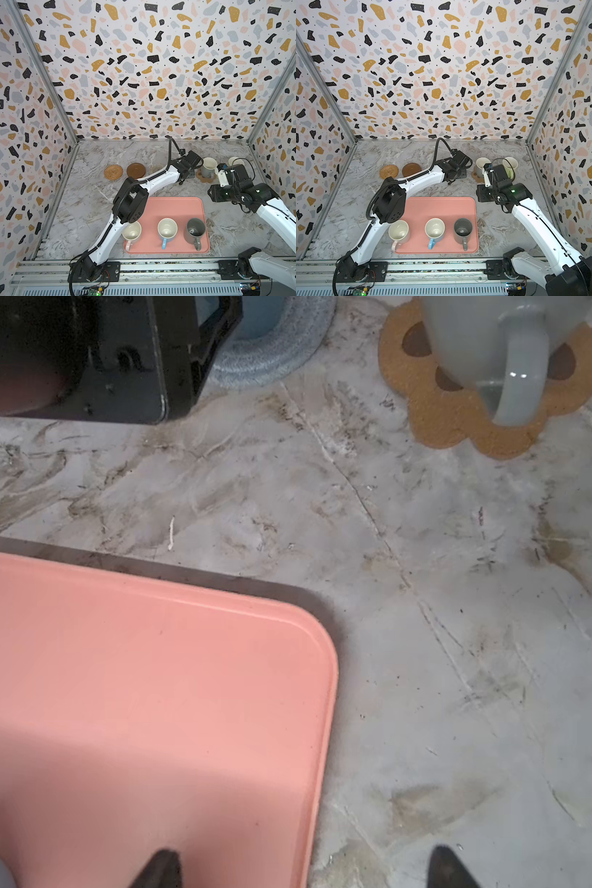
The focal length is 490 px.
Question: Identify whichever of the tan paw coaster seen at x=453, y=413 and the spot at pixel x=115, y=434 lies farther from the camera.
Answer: The more distant is the spot at pixel x=115, y=434.

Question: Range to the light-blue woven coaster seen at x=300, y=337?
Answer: 28.8 cm from the camera.

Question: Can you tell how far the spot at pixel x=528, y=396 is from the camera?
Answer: It's 17.7 cm away.

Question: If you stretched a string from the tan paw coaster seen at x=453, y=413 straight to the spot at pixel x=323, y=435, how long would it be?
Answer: It's about 7.3 cm.

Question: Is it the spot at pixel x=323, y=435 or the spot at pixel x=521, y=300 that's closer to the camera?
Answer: The spot at pixel x=521, y=300 sits closer.

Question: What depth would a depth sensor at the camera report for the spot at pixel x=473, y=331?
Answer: Somewhere near 19.9 cm.

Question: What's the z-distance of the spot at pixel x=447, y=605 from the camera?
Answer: It's 26.1 cm away.

